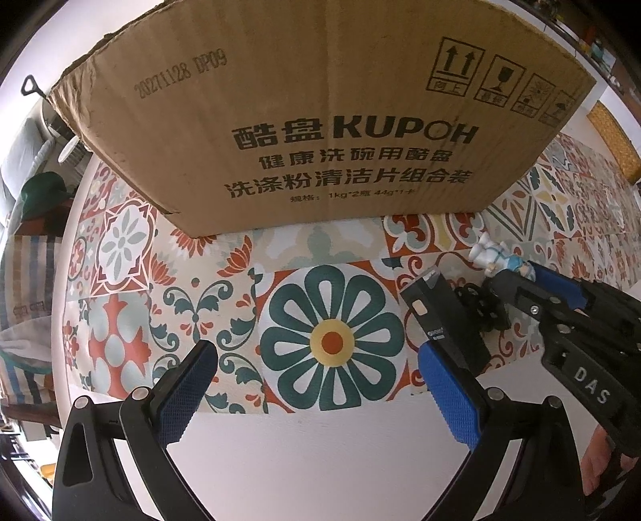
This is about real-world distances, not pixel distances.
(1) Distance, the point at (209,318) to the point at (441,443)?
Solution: The distance of the point at (209,318) from the point at (441,443) is about 18.4 cm.
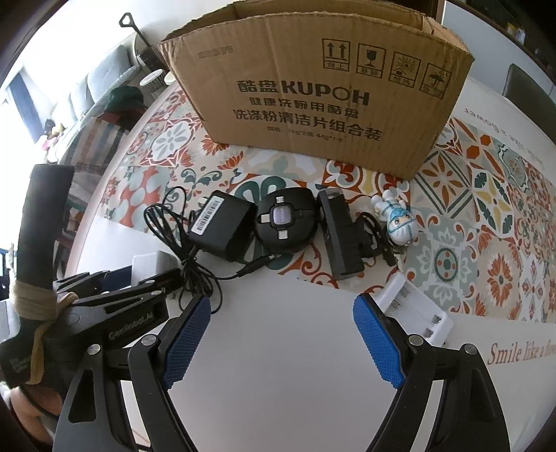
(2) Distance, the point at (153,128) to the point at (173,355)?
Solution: The distance of the point at (153,128) from the point at (173,355) is about 37.8 cm.
